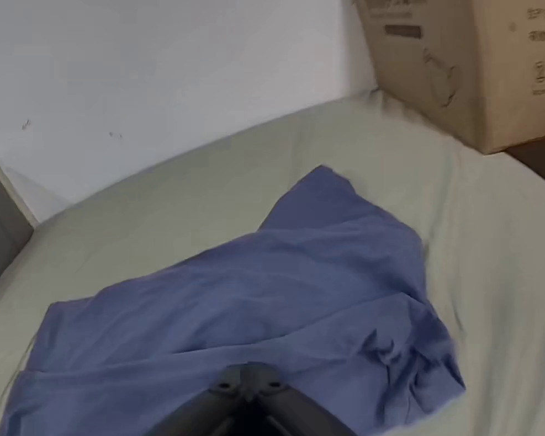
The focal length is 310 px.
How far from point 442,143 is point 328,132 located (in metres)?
0.31

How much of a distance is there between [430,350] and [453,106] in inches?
20.52

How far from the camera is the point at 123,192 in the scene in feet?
3.29

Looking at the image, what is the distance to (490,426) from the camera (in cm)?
18.8

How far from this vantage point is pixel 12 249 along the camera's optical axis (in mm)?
954

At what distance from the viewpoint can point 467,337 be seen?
10.46 inches

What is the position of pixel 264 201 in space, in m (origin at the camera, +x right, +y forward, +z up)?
(-0.016, 0.616, 0.033)

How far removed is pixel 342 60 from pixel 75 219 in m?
1.09

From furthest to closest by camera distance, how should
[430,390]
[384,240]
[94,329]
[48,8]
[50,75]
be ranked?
[50,75]
[48,8]
[94,329]
[384,240]
[430,390]

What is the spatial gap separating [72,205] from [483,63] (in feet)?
4.71

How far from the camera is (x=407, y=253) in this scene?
0.37 metres

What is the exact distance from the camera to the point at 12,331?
539mm

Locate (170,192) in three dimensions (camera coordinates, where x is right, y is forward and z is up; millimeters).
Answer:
(-280, 836, 72)

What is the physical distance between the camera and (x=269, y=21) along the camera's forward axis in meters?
0.87

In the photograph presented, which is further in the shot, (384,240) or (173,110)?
(173,110)

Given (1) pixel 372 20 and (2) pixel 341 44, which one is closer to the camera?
(1) pixel 372 20

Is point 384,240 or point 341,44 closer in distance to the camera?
point 384,240

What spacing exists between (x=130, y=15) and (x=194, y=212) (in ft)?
2.36

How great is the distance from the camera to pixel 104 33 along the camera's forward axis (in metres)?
0.83

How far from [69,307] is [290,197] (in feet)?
1.58

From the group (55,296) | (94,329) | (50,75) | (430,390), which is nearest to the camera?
(430,390)

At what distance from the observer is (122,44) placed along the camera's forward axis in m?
0.86

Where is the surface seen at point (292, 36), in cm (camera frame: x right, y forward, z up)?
(7.5, 90.3, 58.2)
